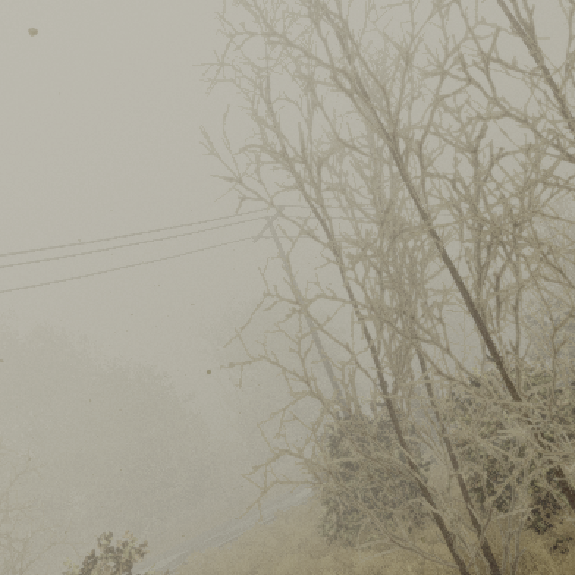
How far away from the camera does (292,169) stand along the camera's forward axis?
8376 mm

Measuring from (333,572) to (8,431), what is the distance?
33574 millimetres

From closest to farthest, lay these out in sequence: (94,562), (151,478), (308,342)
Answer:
(94,562)
(151,478)
(308,342)

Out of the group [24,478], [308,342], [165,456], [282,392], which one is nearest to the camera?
[24,478]

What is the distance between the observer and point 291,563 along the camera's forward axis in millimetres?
12273

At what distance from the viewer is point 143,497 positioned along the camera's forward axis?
3298 centimetres

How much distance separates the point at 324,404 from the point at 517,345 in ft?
10.1

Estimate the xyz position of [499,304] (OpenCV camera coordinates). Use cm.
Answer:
(277, 23, 620)

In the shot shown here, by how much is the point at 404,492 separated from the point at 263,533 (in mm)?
6988

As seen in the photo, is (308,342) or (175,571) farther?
(308,342)

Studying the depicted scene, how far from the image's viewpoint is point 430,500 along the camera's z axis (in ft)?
24.9

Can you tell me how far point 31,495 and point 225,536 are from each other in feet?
48.4

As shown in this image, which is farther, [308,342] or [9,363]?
[308,342]

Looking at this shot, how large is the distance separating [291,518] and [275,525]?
2.58 metres

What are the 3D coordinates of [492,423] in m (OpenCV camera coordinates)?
(3.91, 2.61, 9.13)

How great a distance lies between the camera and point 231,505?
34137 millimetres

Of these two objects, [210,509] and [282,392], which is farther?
[282,392]

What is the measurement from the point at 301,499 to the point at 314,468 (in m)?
18.8

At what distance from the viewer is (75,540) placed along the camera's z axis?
101 feet

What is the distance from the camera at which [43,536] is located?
29.9 m
